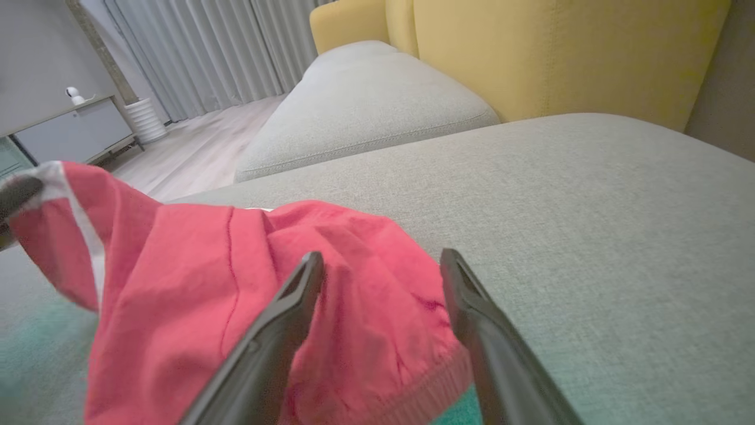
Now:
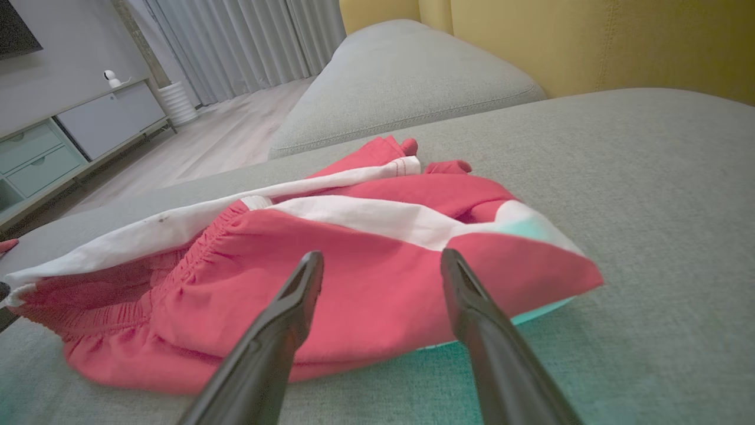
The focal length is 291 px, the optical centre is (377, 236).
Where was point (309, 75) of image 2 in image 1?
[281, 93]
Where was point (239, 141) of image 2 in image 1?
[209, 158]
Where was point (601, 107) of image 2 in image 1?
[538, 134]
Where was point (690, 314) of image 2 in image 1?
[592, 330]
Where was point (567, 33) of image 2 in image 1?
[514, 62]
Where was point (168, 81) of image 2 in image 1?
[136, 98]
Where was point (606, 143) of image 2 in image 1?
[536, 169]
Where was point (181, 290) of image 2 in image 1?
moved
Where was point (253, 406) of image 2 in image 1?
on the gripper
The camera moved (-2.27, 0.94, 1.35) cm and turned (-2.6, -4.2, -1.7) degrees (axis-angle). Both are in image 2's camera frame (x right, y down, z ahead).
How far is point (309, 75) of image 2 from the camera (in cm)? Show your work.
In image 1: (281, 93)
Lens distortion: small
Without the rotation = (281, 93) rotated by (2.6, 4.2, 1.7) degrees = (307, 77)
Shift in x = 307 - 309 = -2 px, too small to triangulate
Depth by eye: about 336.8 cm
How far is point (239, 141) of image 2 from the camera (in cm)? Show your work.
In image 1: (209, 158)
Lens distortion: small
Without the rotation = (209, 158) rotated by (2.6, 4.2, 1.7) degrees = (237, 142)
Shift in x = 237 - 239 = -2 px, too small to triangulate
Depth by eye: about 192.9 cm
